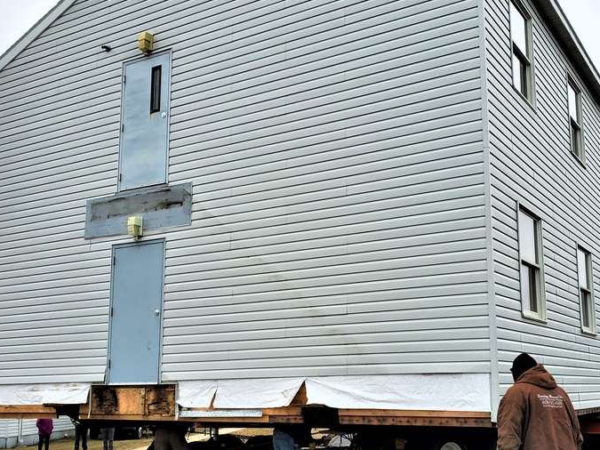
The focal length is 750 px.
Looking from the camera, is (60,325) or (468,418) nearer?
(468,418)

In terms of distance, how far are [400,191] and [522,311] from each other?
89.5 inches

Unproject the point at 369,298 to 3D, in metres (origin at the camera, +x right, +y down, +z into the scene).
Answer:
(0.90, 0.95, 9.59)

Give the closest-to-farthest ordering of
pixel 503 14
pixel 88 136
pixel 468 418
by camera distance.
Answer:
1. pixel 468 418
2. pixel 503 14
3. pixel 88 136

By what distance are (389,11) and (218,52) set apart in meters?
2.94

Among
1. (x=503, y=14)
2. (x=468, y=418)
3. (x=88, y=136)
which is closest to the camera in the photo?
(x=468, y=418)

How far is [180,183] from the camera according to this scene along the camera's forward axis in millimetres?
11767

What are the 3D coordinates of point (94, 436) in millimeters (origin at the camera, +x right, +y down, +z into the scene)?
(-3701, 3817, 13635)

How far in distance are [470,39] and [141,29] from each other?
587 cm

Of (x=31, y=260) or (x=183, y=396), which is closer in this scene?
(x=183, y=396)

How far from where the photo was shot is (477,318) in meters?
8.75

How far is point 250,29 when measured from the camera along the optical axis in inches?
457

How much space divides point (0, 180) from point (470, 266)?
8.87 metres

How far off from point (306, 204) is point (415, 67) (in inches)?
93.2

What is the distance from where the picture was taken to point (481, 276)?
8837 mm

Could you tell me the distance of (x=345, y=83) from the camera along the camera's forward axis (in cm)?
1051

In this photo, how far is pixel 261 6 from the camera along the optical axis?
11572 millimetres

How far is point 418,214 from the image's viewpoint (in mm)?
9460

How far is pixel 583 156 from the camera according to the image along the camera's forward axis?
48.3 ft

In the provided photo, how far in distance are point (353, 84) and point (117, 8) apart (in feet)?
16.7

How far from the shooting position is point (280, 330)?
10274 millimetres

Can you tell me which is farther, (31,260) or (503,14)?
(31,260)

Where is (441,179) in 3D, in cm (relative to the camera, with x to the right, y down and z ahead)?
(178, -58, 938)
